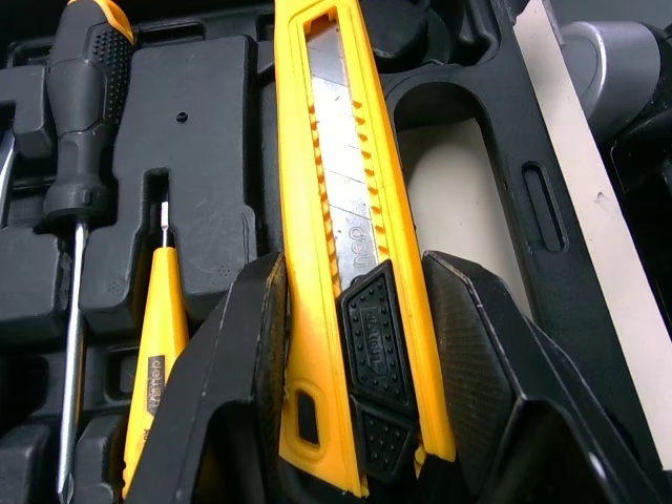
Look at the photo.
Taking depth into account, the surface at (x=415, y=261) and the yellow snap-blade utility knife near (x=336, y=158) are 32 mm apart.
Between the surface at (x=491, y=456) and the surface at (x=234, y=169), the distance is 90 mm.
Of the surface at (x=139, y=222) and the surface at (x=491, y=456), nearest the camera position is the surface at (x=491, y=456).
